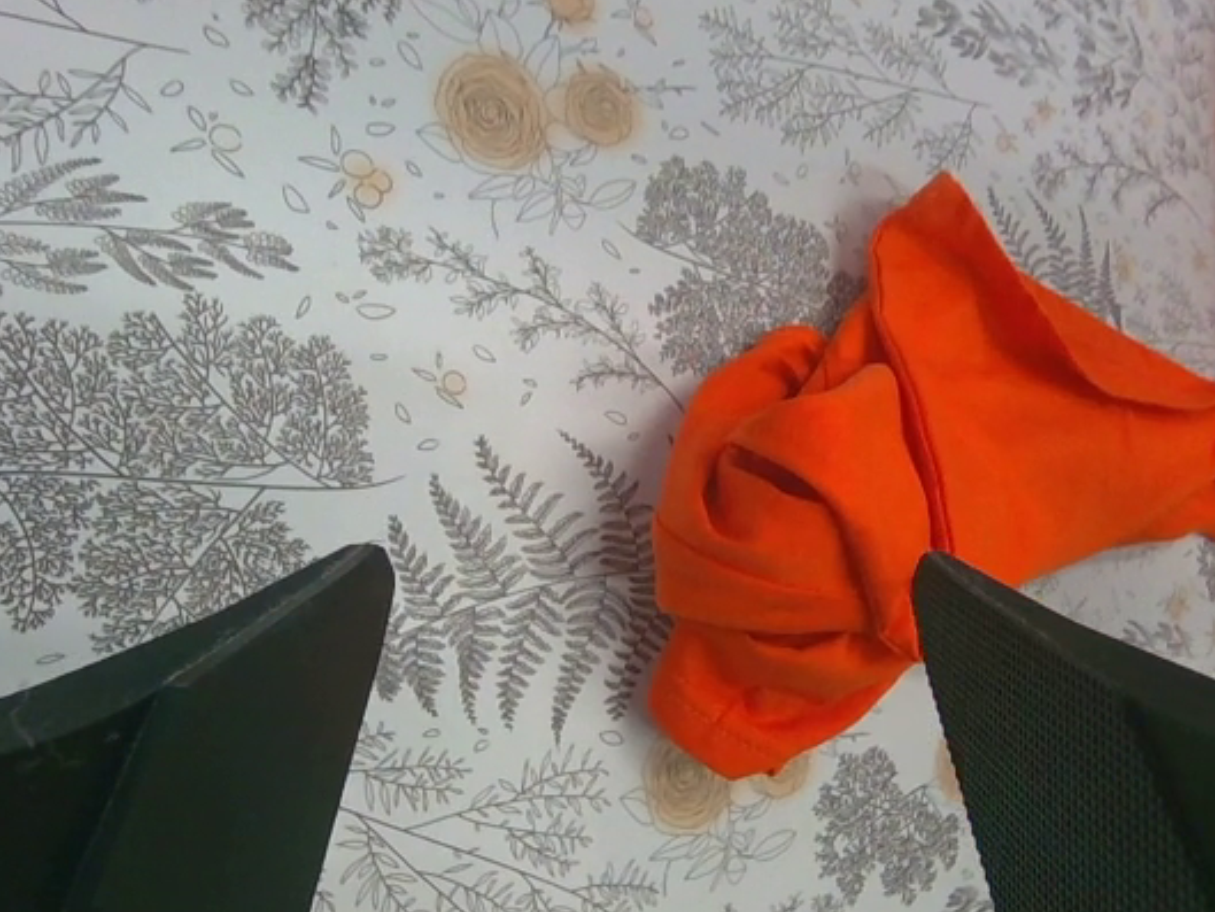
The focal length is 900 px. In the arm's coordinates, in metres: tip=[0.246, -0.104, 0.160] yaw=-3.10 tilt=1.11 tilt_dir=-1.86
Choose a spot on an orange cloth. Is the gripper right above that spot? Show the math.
Orange cloth: at (974, 421)
Going straight down, the gripper lands at: (389, 569)
Offset right in the picture ≈ 0.209 m
Offset up in the picture ≈ 0.057 m
Picture right, in the arm's axes = (cos(yaw), sin(yaw)) = (cos(-3.10), sin(-3.10)) = (-0.999, -0.042)
Picture up, in the arm's axes = (-sin(yaw), cos(yaw)) = (0.042, -0.999)
Move = offset right * picture right + offset up * picture up = 0.209 * (-0.999, -0.042) + 0.057 * (0.042, -0.999) = (-0.206, -0.066) m
Target = tip + move = (0.246, -0.104) + (-0.206, -0.066) = (0.040, -0.170) m
Distance to move = sqrt((-0.206)^2 + (-0.066)^2) = 0.216 m
Lined up (within 0.02 m)? 0.216 >= 0.02, so no
